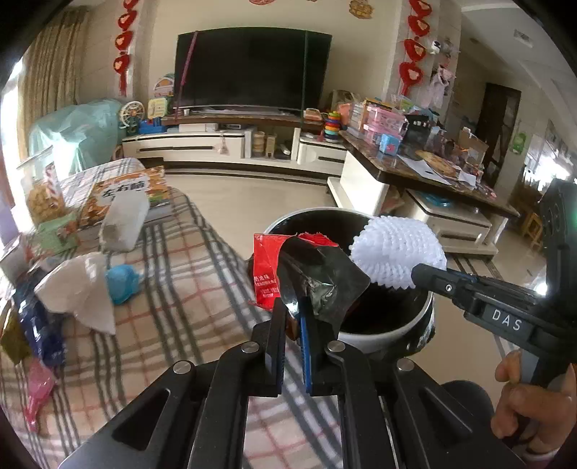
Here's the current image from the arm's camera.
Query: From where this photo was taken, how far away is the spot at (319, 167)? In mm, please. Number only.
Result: 1567
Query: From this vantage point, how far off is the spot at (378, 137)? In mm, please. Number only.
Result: 952
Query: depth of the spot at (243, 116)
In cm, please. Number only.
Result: 138.2
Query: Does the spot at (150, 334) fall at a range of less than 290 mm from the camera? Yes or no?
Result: Yes
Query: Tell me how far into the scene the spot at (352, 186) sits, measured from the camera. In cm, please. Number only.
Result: 117.7
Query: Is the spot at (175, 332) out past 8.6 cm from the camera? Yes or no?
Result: Yes
